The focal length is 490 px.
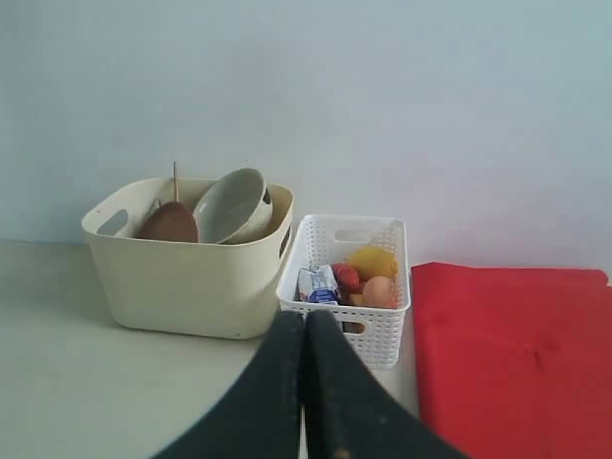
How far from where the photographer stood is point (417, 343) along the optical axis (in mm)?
582

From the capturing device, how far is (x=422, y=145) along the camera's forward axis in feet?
2.113

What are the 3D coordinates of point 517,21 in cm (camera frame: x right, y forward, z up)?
(24.1, 55.3, 23.7)

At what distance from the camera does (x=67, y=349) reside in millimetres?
600

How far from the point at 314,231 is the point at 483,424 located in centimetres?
33.8

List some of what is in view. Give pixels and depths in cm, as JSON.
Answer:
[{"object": "milk carton", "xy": [317, 283], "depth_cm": 61.9}]

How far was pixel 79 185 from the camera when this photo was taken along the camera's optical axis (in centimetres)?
77.3

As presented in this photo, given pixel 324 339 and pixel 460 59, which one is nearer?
pixel 324 339

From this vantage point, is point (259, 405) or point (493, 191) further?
point (493, 191)

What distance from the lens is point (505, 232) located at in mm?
687

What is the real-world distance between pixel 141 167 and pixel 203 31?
23.2cm

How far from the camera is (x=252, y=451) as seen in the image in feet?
0.211

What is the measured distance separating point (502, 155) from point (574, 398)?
0.295m

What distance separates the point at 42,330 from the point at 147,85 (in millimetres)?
351

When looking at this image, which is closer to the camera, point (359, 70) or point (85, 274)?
point (359, 70)

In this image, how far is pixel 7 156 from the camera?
0.769 meters

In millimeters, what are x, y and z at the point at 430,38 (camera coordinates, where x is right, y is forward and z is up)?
(149, 577, 228)

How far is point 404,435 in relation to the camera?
2.74 inches
